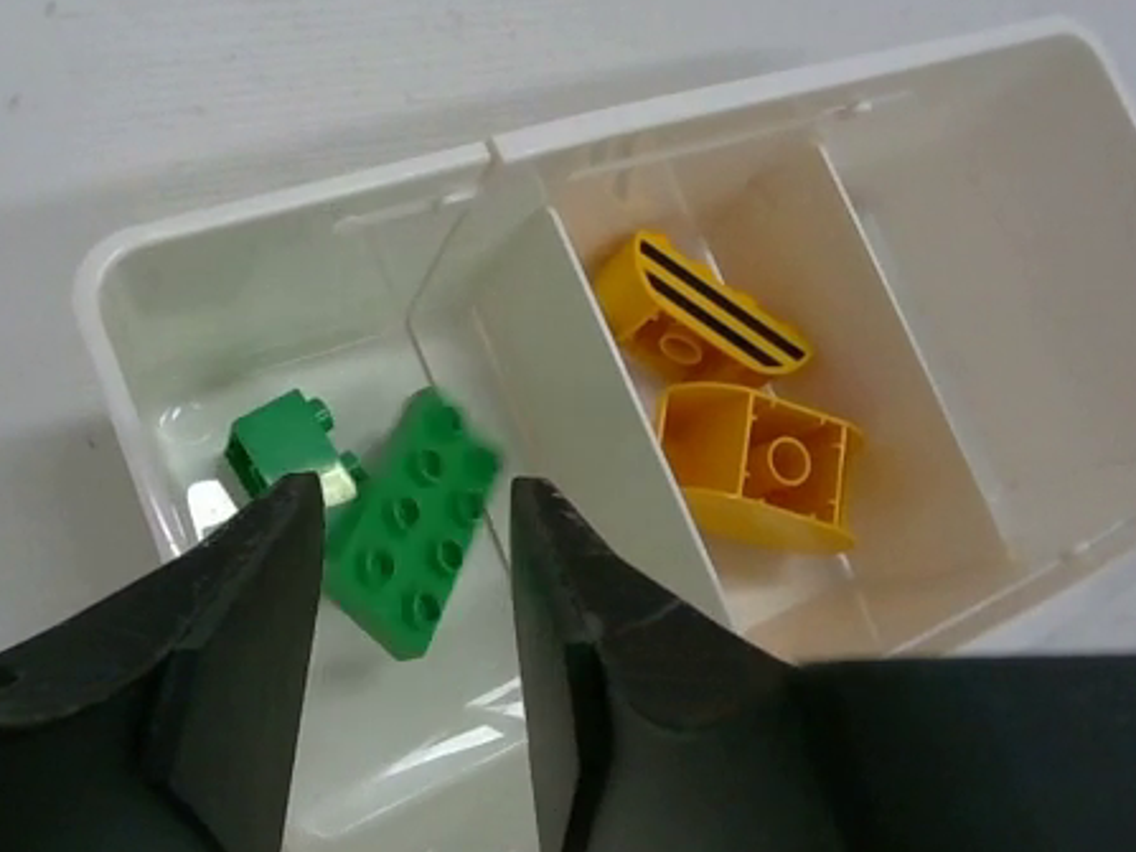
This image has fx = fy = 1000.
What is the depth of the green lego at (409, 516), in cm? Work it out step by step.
Actual size ≈ 5.8 cm
Opposite edges: (363, 627), (454, 409)
Size in pixels = √((454 − 363)² + (627 − 409)²) = 236 px
Depth = focal length × actual size / size in pixels = 1000 × 5.8 / 236 = 24.6 cm
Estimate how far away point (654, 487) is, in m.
0.235
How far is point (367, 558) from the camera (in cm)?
22.5
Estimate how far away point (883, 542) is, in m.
0.293
